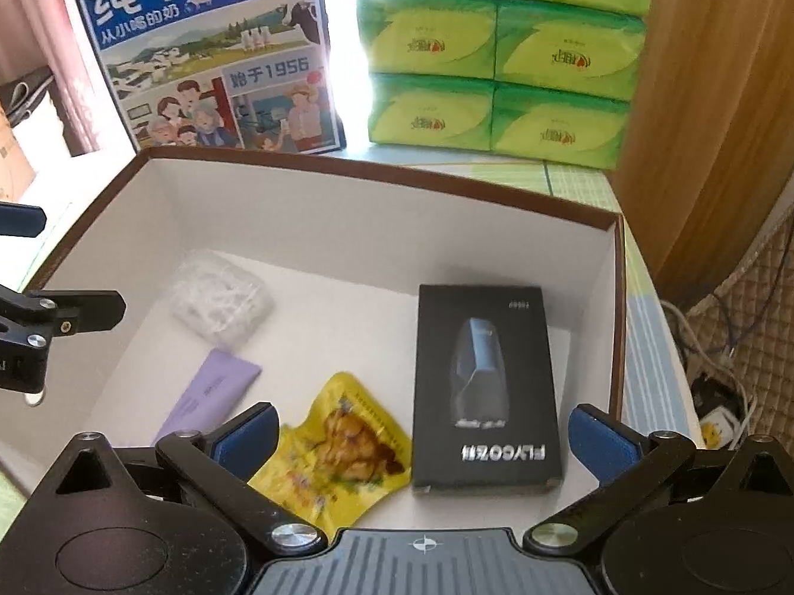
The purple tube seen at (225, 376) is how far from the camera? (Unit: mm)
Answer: 290 mm
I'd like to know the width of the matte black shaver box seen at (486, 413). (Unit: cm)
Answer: 7.9 cm
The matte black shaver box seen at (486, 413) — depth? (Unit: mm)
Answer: 234 mm
